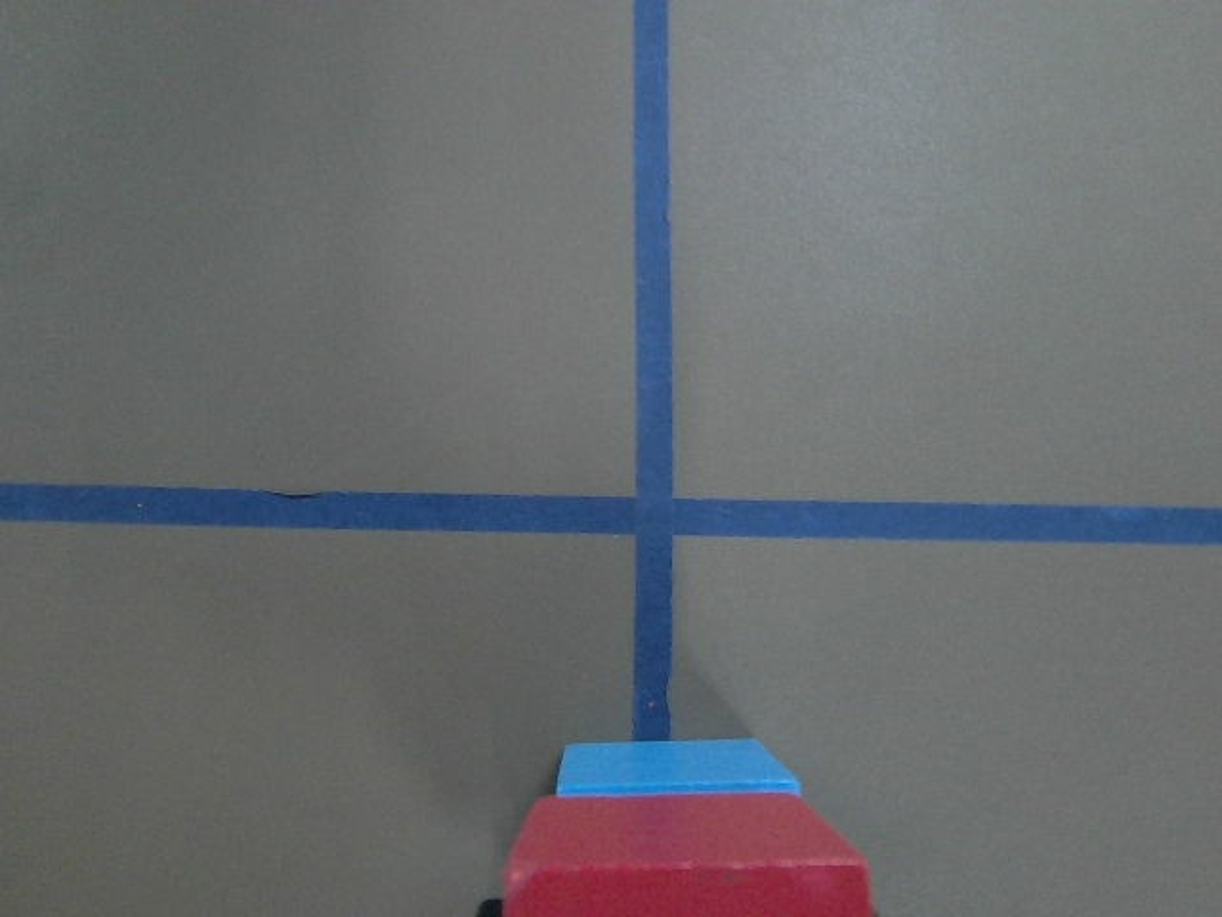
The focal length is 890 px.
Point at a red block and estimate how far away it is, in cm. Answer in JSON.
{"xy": [728, 854], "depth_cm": 13.5}
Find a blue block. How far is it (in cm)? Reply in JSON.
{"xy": [684, 772], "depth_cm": 19.7}
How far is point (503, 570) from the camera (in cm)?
23.5
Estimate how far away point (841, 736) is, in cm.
23.0
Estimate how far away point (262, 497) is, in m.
0.237
